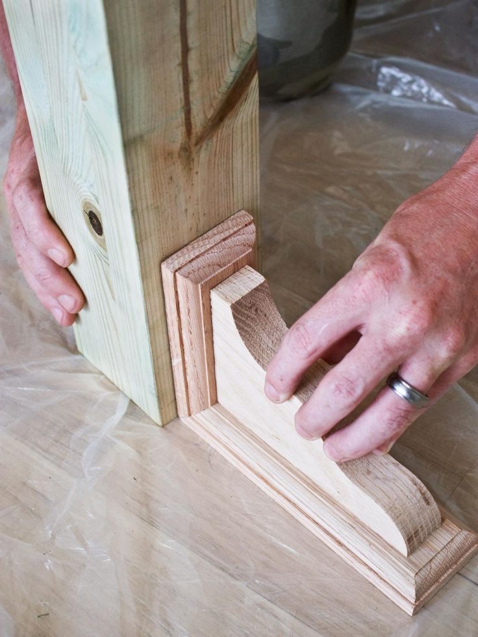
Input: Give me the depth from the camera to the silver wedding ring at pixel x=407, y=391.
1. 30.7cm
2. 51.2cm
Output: 2
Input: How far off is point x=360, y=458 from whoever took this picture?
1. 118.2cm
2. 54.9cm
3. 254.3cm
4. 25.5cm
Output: 2
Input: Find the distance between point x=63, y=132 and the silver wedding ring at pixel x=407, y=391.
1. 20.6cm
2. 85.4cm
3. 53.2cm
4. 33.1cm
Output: 1
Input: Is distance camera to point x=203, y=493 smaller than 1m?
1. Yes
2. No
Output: 1
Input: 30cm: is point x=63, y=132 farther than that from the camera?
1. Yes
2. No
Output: 1
